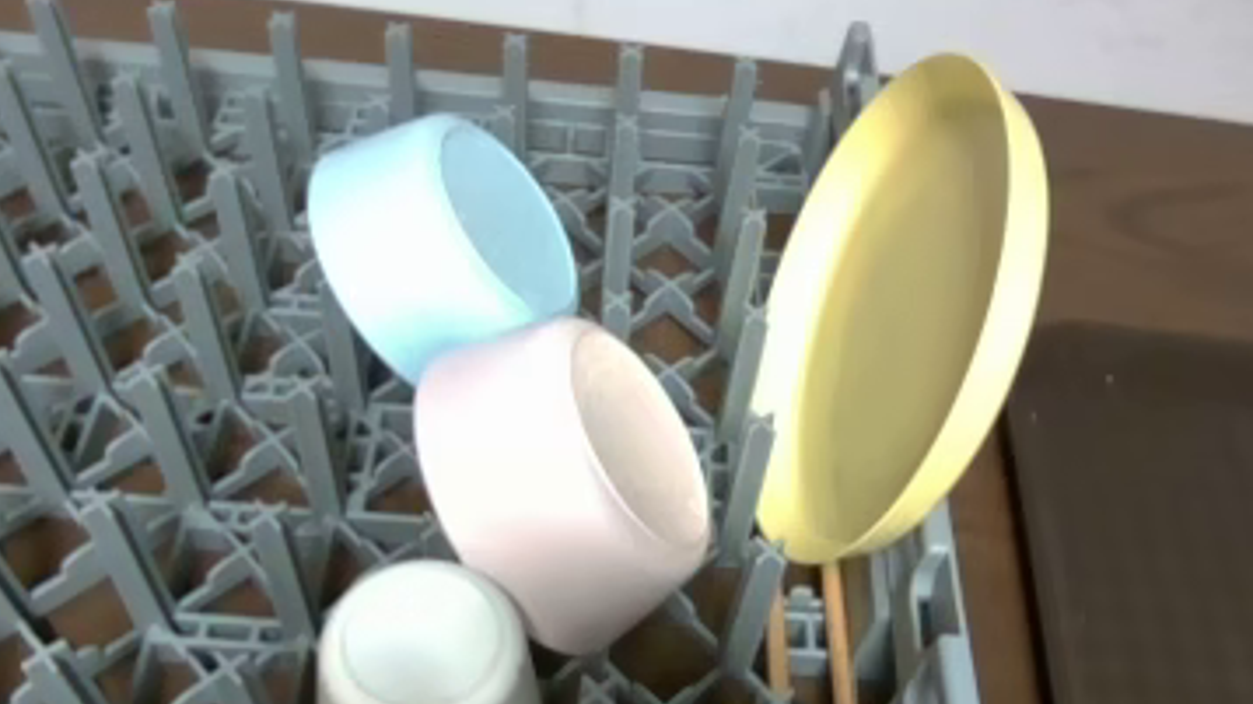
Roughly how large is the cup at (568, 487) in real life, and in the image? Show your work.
Actual size ~ 10.2 cm
Edge pixels: (495, 342), (635, 621)
Size in the image = sqrt((635 - 495)**2 + (621 - 342)**2) = 312 px
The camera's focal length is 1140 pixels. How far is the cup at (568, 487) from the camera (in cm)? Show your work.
Depth = focal length * actual size / size in the image = 1140 * 10.2 / 312 = 37.3 cm
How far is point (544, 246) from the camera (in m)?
0.456
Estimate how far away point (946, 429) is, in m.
0.338
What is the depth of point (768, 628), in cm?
43.2
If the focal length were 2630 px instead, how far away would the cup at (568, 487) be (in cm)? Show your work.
Depth = focal length * actual size / size in the image = 2630 * 10.2 / 312 = 86.0 cm
